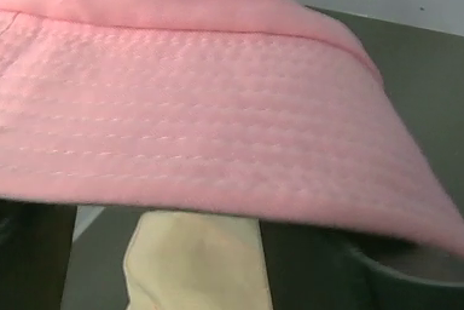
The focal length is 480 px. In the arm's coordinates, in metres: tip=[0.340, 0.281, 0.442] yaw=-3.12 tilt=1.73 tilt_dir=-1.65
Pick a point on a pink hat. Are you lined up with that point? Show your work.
Pink hat: at (73, 59)
Spot straight below the gripper: (166, 165)
Gap right in the picture ~ 0.010 m, after correcting for the viewing angle (in raw pixels, the point is left of the landing spot)
Gap up in the picture ~ -0.020 m, after correcting for the viewing angle (in raw pixels, the point is above the landing spot)
Picture right, in the arm's axes = (cos(yaw), sin(yaw)) = (cos(-3.12), sin(-3.12)) = (-1.000, -0.022)
Picture up, in the arm's axes = (-sin(yaw), cos(yaw)) = (0.022, -1.000)
Move = gap right * picture right + gap up * picture up = 0.010 * (-1.000, -0.022) + (-0.020) * (0.022, -1.000) = (-0.010, 0.020) m
New position = tip + move = (0.340, 0.281) + (-0.010, 0.020) = (0.330, 0.301) m
Length of the move = sqrt((-0.010)**2 + 0.020**2) = 0.022 m
Lined up (within 0.02 m)? 0.022 >= 0.02, so no
